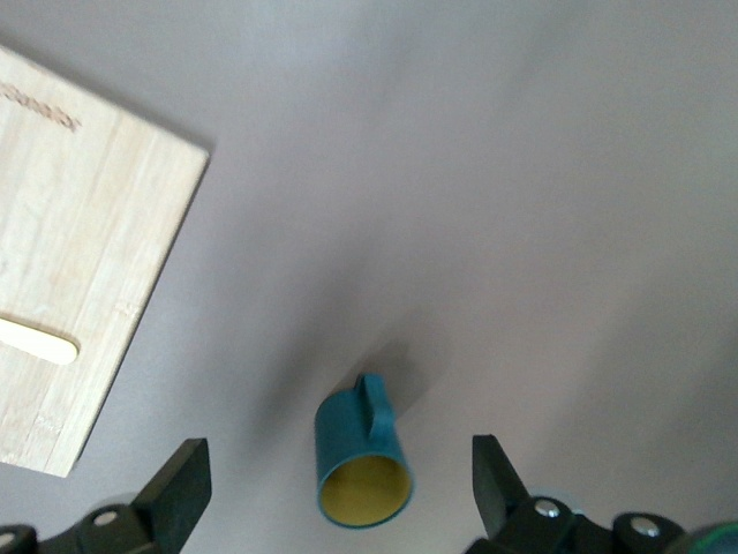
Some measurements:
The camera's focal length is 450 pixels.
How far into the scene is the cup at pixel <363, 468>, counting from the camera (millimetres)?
Its depth is about 411 mm.

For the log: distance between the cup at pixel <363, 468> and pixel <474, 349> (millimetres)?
About 156 mm.

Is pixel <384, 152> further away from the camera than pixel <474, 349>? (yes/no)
no

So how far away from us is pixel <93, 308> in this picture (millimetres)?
About 350 mm.

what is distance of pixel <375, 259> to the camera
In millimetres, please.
I'd estimate 396 mm.

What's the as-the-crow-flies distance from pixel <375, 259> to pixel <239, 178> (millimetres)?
approx 132 mm

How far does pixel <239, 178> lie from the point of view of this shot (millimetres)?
Roughly 352 mm from the viewpoint.

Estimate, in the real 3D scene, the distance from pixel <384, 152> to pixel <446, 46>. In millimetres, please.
Close to 93 mm.

